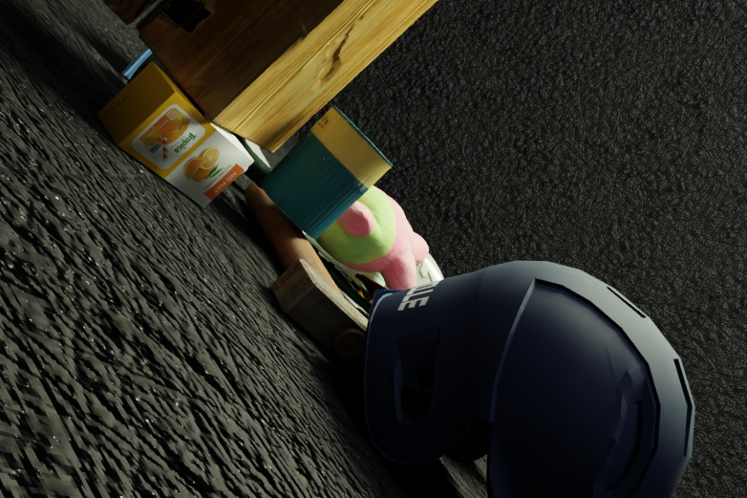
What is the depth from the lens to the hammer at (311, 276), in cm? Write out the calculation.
Edge pixels: (245, 201), (364, 352)
Actual span across the view ≈ 18.6 cm
Span in the image = sqrt((364 - 245)^2 + (352 - 201)^2) = 192 px
Focal length ≈ 880 px
Distance from the camera = focal length * actual span / span in the image = 880 * 18.6 / 192 = 85.3 cm
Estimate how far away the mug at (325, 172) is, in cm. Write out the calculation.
Edge pixels: (283, 214), (365, 135)
Actual span across the view ≈ 11.2 cm
Span in the image = sqrt((365 - 283)^2 + (214 - 135)^2) = 114 px
Distance from the camera = focal length * actual span / span in the image = 880 * 11.2 / 114 = 86.5 cm
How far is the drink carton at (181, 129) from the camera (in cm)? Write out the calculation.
Edge pixels: (121, 89), (227, 187)
Actual span across the view ≈ 11.4 cm
Span in the image = sqrt((227 - 121)^2 + (187 - 89)^2) = 144 px
Distance from the camera = focal length * actual span / span in the image = 880 * 11.4 / 144 = 69.7 cm
